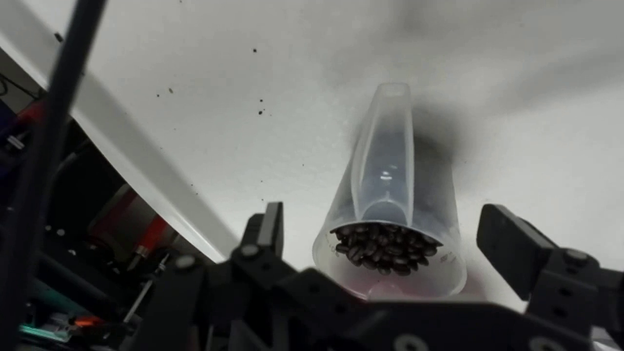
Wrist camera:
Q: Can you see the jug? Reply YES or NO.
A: YES.
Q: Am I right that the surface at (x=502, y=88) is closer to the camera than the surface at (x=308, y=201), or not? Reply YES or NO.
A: YES.
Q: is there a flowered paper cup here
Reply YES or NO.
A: NO.
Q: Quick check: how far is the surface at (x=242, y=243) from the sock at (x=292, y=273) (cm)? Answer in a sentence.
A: I can't see the sock here.
